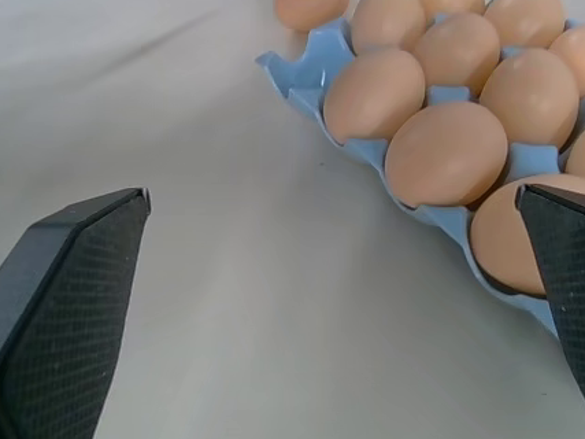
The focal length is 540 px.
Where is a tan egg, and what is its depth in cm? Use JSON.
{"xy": [530, 91], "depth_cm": 21.2}
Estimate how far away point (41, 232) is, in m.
0.073
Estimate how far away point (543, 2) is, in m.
0.266
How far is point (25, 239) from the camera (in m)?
0.073
